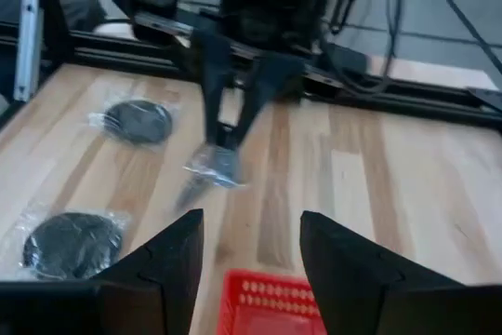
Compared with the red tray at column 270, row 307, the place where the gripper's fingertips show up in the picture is higher.
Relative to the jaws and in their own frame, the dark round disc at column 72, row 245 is 16.5cm left, 12.4cm down and 16.2cm forward.
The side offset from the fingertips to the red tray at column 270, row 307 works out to 3.2cm right.
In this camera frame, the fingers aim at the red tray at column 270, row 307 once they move down.
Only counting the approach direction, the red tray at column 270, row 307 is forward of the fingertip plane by 11.7cm.
